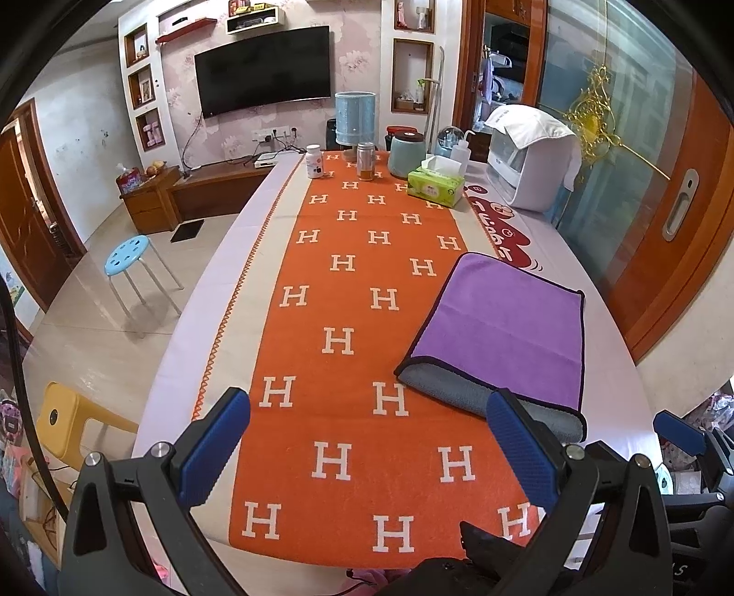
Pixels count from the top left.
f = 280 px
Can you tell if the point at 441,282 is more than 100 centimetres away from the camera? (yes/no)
no
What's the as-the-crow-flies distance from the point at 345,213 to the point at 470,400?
50.2 centimetres
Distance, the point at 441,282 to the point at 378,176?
48.3 centimetres
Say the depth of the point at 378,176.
80.0 centimetres
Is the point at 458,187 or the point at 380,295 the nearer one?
the point at 380,295
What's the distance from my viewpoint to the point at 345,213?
64.6 centimetres
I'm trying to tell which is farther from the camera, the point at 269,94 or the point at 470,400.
the point at 269,94
